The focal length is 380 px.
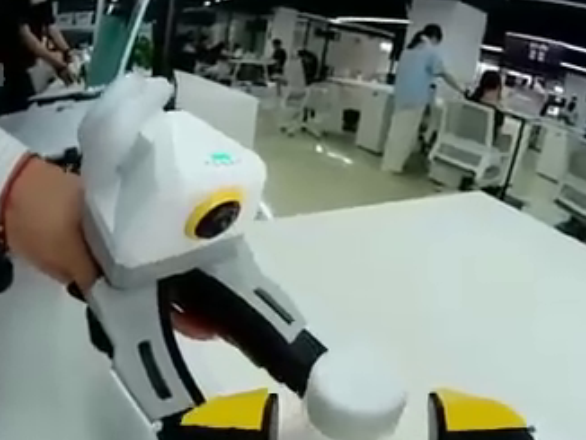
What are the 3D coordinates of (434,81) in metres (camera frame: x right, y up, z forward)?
(1.235, 1.255, 3.079)

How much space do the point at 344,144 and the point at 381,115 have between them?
0.646 m

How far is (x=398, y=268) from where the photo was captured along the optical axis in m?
0.510

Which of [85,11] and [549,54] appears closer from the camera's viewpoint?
[549,54]

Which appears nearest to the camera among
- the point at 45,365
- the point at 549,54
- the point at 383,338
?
the point at 45,365

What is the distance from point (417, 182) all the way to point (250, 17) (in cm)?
348.9

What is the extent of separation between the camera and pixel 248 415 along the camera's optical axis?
9.1 cm

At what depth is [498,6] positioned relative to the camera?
4.480m

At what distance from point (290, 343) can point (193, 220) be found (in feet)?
0.290

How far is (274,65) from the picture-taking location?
5.060 metres

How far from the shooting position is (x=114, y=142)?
132 mm

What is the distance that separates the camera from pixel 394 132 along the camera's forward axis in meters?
3.452

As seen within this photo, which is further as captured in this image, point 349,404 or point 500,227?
point 500,227

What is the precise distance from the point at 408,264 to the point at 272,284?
1.179 feet

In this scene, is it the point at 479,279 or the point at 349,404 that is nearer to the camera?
the point at 349,404

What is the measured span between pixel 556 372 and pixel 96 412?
0.456 metres

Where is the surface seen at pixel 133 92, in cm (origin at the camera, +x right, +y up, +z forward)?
(-6.5, 5.0, 13.6)

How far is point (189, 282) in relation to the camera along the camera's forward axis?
0.189 m

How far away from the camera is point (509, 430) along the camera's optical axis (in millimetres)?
74

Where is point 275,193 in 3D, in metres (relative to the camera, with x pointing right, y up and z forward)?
(-0.125, 0.197, 2.771)

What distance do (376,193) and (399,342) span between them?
2729 mm

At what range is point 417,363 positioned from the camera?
1.125 ft

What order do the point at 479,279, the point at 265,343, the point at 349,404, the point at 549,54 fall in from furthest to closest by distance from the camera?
the point at 549,54, the point at 479,279, the point at 265,343, the point at 349,404
